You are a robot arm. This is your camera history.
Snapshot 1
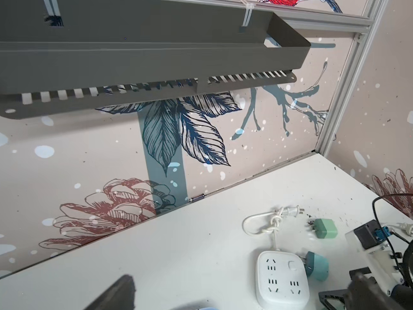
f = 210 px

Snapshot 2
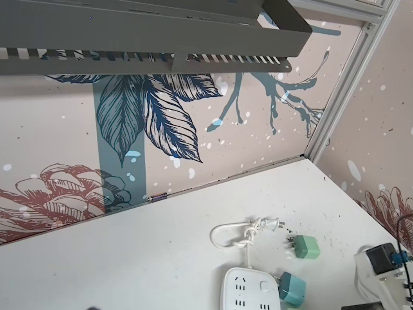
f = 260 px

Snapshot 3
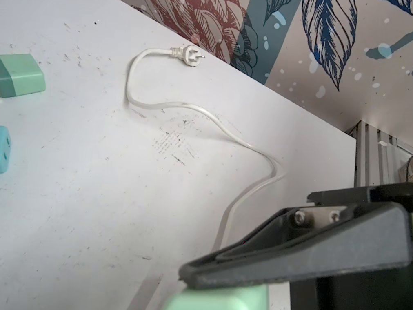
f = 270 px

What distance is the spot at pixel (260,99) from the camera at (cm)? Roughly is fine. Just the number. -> 50
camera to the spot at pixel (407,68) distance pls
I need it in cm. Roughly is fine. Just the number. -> 46
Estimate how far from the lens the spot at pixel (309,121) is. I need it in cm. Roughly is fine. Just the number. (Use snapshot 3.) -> 50
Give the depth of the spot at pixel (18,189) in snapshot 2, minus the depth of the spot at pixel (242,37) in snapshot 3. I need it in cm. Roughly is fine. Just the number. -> -11
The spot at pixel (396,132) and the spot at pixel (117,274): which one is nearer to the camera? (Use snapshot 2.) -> spot at pixel (117,274)
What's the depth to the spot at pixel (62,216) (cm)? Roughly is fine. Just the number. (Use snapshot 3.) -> 29
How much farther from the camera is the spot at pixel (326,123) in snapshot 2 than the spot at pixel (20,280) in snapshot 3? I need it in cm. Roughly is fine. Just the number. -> 56
